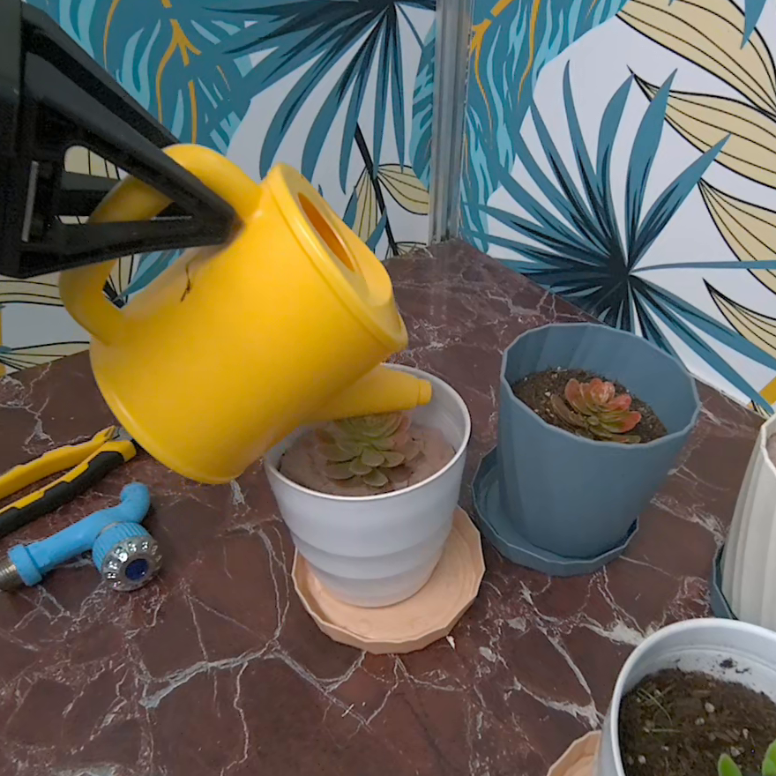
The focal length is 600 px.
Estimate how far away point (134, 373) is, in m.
0.26
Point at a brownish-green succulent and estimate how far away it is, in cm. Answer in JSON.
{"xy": [368, 447], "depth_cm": 36.1}
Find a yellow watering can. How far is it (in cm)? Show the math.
Position in the image: (244, 341)
Endpoints: (90, 357), (368, 247)
Apparent size = sqrt((368 - 90)**2 + (357 - 247)**2) = 299 px
True size ~ 13.7 cm
Depth = focal length * true size / apparent size = 600 * 13.7 / 299 = 27.5 cm
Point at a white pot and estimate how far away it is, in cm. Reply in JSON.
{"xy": [372, 535], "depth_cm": 33.0}
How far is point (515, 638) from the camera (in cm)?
40.7
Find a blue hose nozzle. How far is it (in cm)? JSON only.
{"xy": [93, 539], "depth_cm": 41.4}
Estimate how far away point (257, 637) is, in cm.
39.4
